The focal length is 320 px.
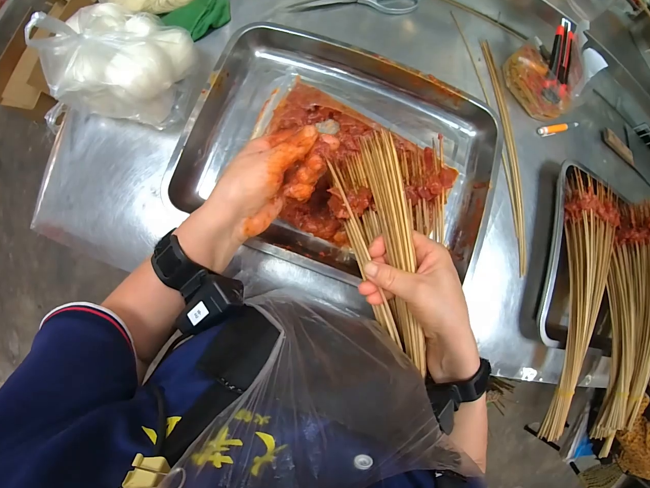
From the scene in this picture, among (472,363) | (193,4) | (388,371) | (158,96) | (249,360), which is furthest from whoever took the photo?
(193,4)

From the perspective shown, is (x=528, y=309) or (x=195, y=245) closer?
(x=195, y=245)

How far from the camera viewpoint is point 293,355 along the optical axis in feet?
0.663

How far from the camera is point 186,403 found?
0.524 ft

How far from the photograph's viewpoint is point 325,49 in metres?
0.386

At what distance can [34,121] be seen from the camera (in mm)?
977

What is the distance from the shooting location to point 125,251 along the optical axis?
37.6 cm

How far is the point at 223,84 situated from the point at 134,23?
0.555ft

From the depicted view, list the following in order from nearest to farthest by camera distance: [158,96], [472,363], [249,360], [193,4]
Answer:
[249,360], [472,363], [158,96], [193,4]

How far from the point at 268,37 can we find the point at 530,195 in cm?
45.5

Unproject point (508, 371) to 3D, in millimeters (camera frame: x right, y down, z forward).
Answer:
(292, 193, 404)

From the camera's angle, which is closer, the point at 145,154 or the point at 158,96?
the point at 158,96

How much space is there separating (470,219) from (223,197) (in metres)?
0.307

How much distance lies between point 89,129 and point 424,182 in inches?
19.23

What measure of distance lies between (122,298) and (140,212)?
0.175 metres

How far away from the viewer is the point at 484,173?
38.5cm

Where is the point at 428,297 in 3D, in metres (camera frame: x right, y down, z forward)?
(0.088, 0.044, 0.257)

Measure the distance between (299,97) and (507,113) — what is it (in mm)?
334

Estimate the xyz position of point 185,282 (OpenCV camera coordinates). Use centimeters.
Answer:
(-12.1, 3.4, 25.7)

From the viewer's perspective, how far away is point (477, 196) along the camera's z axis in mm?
385

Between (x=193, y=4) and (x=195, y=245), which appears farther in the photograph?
(x=193, y=4)

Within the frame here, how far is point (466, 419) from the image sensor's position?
272mm

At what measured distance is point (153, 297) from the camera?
25.1 cm
